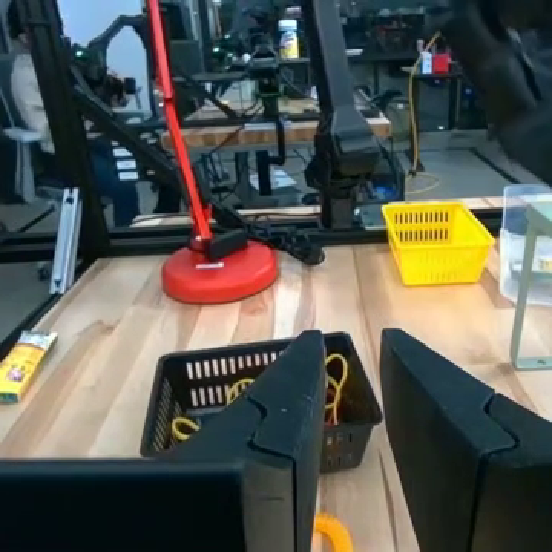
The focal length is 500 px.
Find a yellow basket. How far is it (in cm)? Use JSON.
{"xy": [427, 223], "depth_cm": 69.9}
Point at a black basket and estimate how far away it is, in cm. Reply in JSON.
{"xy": [198, 374], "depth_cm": 40.5}
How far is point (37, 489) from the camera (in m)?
0.034
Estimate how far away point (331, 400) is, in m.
0.395
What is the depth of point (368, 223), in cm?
73.6
